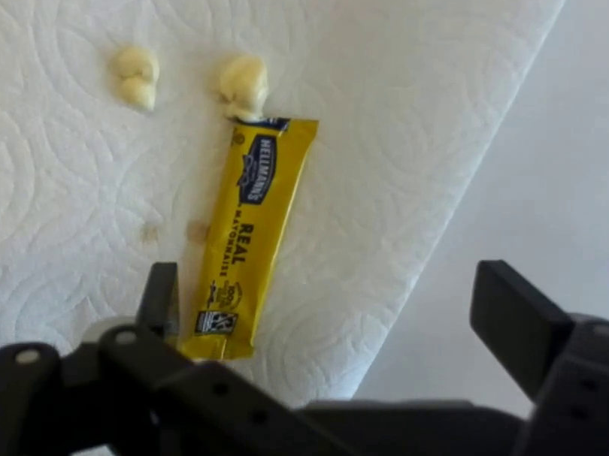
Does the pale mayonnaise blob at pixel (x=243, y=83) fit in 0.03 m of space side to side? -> Yes
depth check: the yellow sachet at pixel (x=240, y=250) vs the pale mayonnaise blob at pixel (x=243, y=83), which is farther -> yellow sachet
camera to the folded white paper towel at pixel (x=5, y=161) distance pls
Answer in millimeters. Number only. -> 163
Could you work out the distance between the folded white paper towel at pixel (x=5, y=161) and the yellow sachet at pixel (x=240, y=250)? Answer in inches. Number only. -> 3
